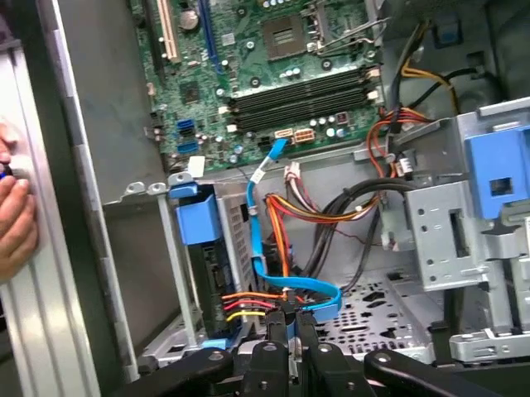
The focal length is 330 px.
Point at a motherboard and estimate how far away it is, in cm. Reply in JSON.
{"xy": [245, 74], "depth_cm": 34.7}
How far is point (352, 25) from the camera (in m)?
0.33
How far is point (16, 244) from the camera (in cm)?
39.1
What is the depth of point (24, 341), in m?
0.43
